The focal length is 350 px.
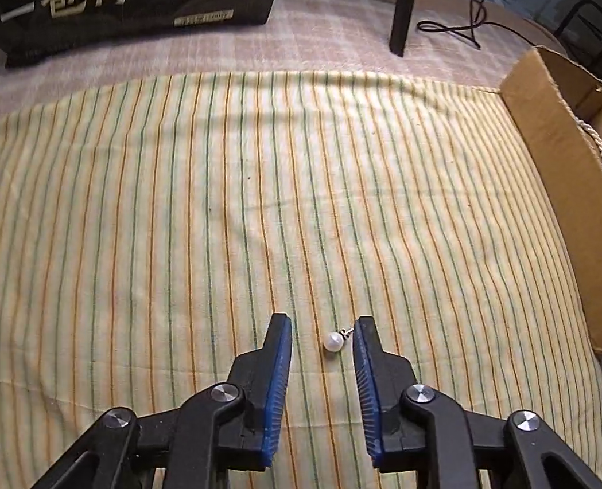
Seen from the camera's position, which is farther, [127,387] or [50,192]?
[50,192]

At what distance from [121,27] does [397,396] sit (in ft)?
0.922

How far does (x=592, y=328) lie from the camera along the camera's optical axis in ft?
0.597

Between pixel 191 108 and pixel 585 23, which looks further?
pixel 585 23

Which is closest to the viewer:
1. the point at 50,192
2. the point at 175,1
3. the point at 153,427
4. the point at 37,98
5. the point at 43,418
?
the point at 153,427

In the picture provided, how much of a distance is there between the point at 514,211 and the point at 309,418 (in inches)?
7.40

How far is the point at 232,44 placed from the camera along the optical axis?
230 mm

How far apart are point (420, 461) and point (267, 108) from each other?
19.5 cm

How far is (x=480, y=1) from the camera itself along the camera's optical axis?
40.6 centimetres

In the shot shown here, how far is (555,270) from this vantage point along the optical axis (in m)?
0.198

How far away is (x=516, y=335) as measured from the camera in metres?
0.174

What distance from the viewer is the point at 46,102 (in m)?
0.175

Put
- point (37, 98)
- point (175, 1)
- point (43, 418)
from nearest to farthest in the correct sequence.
point (43, 418) < point (37, 98) < point (175, 1)

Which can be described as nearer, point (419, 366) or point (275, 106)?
point (419, 366)

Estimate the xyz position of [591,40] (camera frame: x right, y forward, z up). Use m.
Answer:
(1.904, 1.435, 1.343)

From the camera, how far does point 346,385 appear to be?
148mm

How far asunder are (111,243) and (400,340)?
0.478 ft

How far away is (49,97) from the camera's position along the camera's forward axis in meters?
0.178

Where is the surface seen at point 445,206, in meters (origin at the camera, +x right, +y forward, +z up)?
(0.087, 0.201, 0.023)

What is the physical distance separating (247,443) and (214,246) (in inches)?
4.39

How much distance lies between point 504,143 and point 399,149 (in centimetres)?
10.7

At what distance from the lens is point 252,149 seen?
189 millimetres

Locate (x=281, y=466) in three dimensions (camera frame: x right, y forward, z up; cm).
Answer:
(-0.9, 12.8, -9.4)
